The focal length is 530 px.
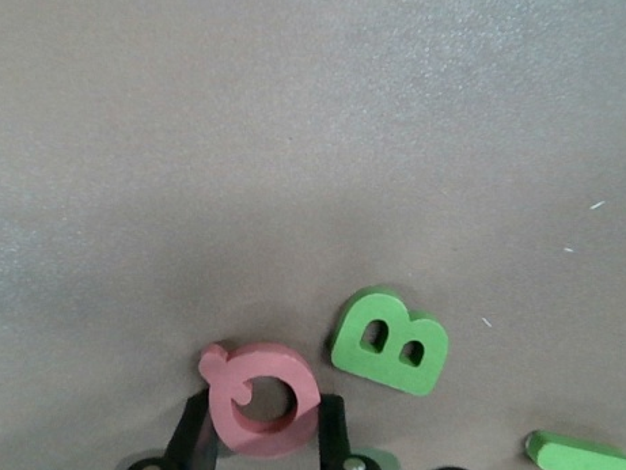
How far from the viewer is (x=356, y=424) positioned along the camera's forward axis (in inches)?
6.28

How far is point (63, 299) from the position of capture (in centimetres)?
15.0

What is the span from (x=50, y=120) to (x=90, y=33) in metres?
0.026

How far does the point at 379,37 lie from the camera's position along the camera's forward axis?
145 millimetres

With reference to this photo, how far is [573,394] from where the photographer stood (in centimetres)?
16.2

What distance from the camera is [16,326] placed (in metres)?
0.150

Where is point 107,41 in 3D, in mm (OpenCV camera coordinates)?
(-56, -53, 141)

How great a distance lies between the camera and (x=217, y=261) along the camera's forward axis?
0.151m

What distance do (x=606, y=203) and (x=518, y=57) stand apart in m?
0.050

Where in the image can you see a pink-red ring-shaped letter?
(264, 397)

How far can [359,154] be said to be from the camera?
5.86 inches

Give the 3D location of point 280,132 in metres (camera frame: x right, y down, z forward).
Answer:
(-0.009, -0.029, 0.147)

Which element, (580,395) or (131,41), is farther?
(580,395)

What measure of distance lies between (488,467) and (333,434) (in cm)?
6.2

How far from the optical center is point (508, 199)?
6.01 inches

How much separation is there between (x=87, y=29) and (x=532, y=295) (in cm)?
14.7
